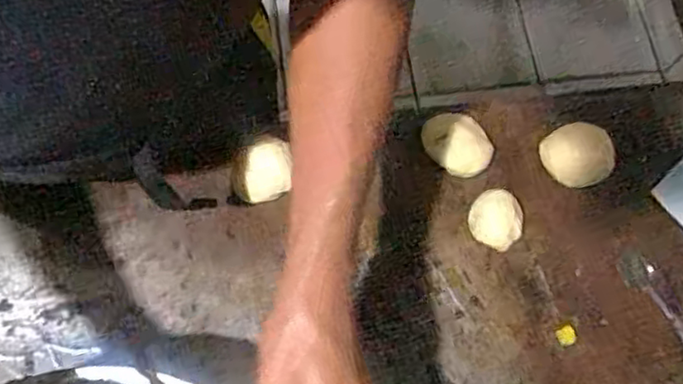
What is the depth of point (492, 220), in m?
0.633
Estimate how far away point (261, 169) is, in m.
0.636
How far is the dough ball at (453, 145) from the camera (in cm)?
68.1
